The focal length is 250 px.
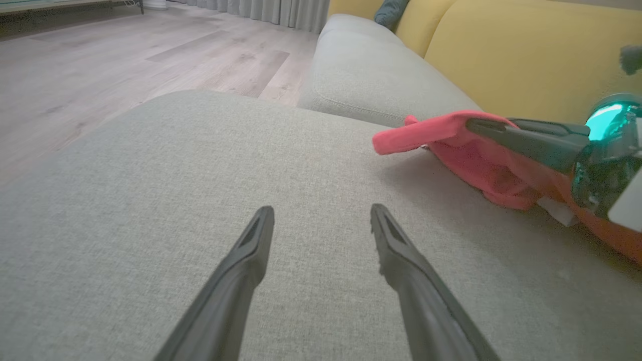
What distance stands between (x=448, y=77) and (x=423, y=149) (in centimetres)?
96.1

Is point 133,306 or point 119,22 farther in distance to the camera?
point 119,22

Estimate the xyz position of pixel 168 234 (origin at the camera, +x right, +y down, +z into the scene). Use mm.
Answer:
(-115, 32, 182)

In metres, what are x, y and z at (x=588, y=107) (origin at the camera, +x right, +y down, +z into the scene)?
(0.580, -0.183, 0.496)

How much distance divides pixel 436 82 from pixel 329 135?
2.117 feet

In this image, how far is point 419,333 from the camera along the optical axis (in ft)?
0.20

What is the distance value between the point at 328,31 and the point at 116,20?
192.5cm

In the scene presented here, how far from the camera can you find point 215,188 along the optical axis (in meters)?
0.22

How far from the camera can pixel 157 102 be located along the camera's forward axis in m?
0.35

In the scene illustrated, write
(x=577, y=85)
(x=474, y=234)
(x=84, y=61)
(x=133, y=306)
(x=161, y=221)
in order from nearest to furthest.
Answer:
(x=133, y=306), (x=161, y=221), (x=474, y=234), (x=577, y=85), (x=84, y=61)

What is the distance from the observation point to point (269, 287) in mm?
167

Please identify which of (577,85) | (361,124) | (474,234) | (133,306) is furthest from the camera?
(577,85)

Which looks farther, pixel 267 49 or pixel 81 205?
pixel 267 49

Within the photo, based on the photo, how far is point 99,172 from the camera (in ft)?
0.72

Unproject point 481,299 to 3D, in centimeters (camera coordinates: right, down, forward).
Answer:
(12.6, 8.5, 18.8)

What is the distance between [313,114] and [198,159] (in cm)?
21.3

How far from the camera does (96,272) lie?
0.15 meters

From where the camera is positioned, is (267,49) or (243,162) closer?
(243,162)

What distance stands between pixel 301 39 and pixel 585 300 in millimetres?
3154

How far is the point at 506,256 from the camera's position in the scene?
223mm

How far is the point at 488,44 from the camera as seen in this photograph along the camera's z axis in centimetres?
85.6

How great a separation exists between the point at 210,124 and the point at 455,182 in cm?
31.6

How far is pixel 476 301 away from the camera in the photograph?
0.19 m
